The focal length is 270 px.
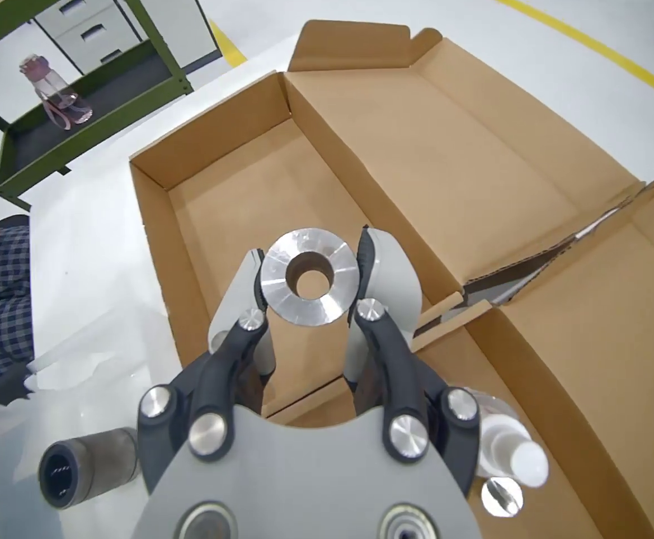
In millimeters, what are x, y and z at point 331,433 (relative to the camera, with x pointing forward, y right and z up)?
(61, 1, -37)

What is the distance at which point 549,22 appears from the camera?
46.07 inches

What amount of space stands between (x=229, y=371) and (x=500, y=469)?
0.367ft

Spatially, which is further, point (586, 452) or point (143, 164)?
point (143, 164)

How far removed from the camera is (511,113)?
0.303 meters

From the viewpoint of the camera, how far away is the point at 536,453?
94mm

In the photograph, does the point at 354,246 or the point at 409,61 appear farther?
the point at 409,61

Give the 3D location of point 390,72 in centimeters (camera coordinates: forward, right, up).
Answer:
(34.2, 8.6, 26.9)

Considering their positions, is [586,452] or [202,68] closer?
[586,452]

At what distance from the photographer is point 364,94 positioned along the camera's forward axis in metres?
0.294

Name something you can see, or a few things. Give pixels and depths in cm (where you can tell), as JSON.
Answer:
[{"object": "silver metal ring", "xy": [310, 283]}, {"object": "bushing", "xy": [82, 472], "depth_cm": 19.4}, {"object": "small metal disc", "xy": [502, 496], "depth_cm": 16.0}, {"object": "green shelf", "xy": [82, 89], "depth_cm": 80.9}]

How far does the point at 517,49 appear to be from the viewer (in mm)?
1129

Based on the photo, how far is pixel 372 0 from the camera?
4.758 ft

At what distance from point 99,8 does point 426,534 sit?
207.6 cm

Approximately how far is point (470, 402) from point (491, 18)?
1964 mm

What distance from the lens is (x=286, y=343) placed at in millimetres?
263

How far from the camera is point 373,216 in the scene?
265 millimetres

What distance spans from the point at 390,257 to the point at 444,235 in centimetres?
11.9
